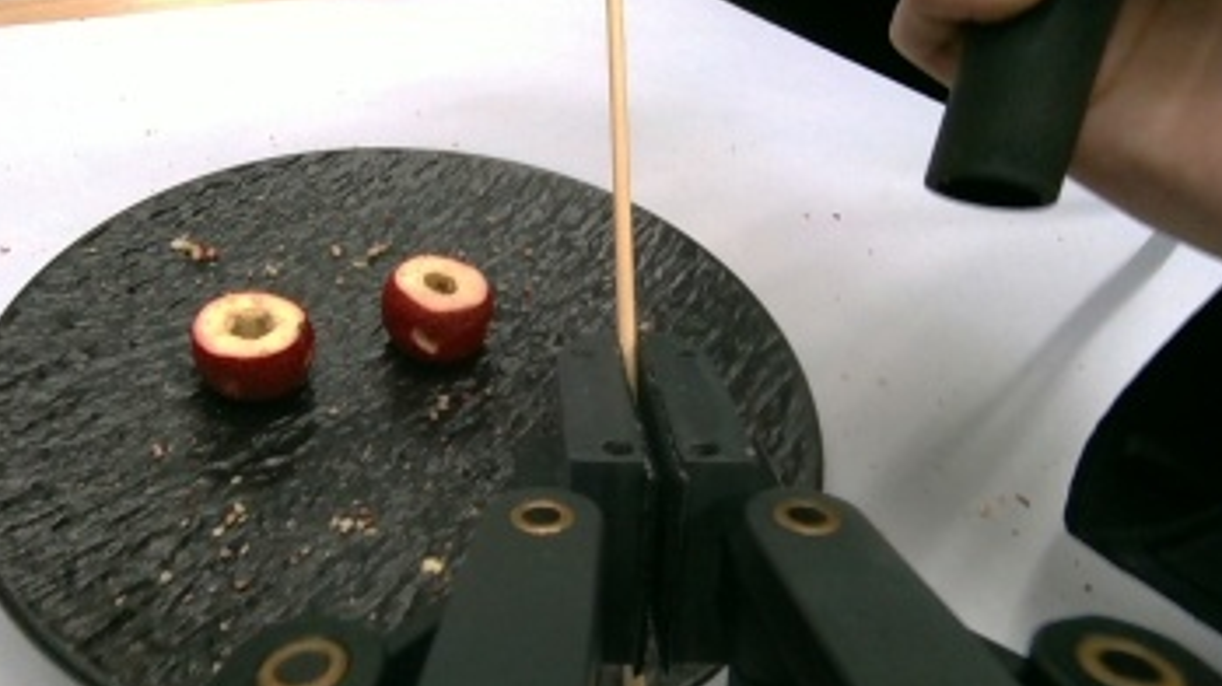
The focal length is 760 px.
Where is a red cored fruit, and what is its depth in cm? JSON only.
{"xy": [250, 327], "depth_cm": 19.6}
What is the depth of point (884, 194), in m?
0.362
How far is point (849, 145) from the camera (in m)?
0.397
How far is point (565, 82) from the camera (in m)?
0.400
